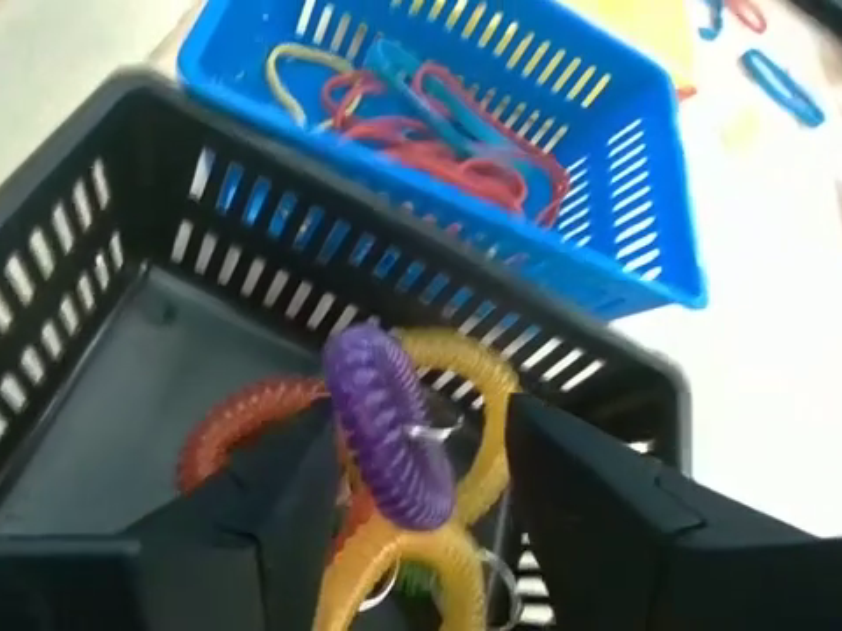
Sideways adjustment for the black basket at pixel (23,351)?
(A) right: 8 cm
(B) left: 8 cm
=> (B)
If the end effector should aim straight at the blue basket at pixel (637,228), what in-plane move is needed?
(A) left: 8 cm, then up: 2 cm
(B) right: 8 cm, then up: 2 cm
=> (B)
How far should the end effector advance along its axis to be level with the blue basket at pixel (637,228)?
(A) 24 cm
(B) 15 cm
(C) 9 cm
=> (C)
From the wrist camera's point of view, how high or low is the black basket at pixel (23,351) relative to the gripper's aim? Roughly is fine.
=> Up: 1 cm
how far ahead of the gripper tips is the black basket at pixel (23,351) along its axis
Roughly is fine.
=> 1 cm
